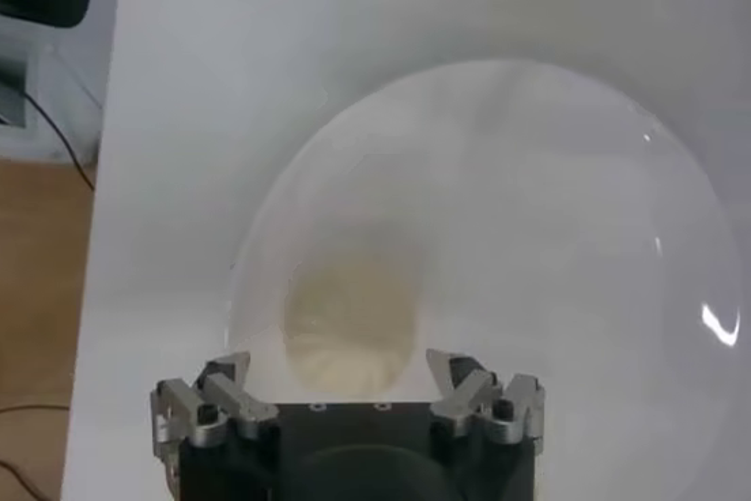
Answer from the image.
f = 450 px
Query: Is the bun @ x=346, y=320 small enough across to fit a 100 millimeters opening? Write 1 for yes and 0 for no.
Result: 1
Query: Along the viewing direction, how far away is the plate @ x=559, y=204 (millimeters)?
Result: Around 276 millimeters
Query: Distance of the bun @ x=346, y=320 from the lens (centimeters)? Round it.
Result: Around 27 centimeters
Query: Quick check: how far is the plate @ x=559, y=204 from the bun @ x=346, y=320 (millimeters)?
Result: Around 150 millimeters
